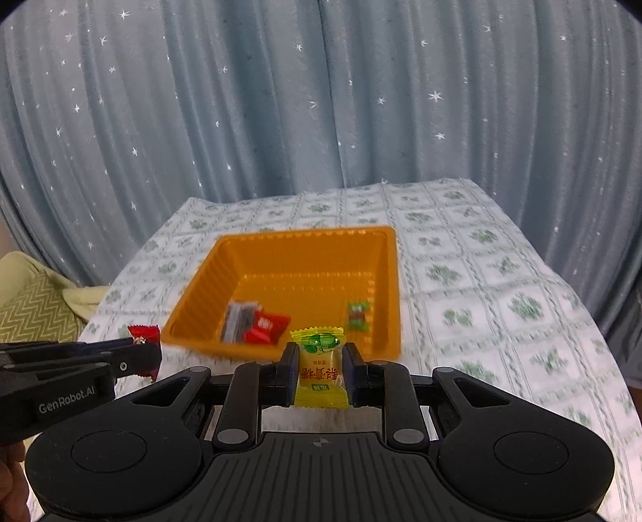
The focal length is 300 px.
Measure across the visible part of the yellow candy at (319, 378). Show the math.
Physical span ≈ 4.0 cm
Edges: (317, 327), (321, 408)
Apparent span = √((321 - 317)² + (408 - 327)²) = 81 px
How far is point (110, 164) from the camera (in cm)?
70.6
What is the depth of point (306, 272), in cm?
45.8
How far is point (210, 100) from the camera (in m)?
0.627
